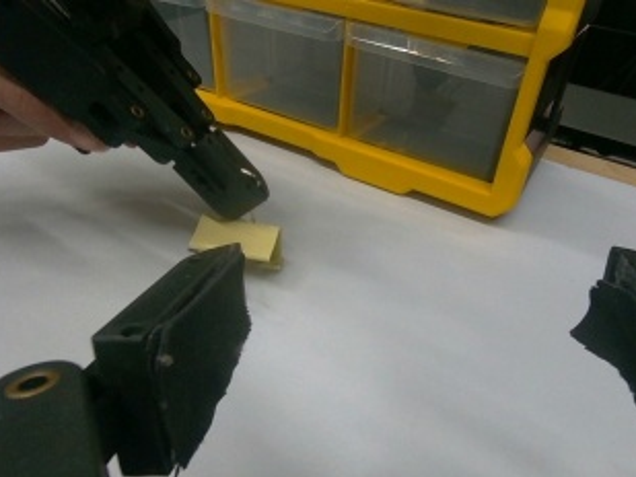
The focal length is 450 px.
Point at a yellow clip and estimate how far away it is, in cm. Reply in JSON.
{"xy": [217, 233], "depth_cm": 23.0}
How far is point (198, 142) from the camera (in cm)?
20.3
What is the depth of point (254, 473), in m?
0.157
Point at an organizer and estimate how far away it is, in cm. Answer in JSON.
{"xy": [400, 87], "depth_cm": 29.6}
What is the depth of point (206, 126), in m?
0.215
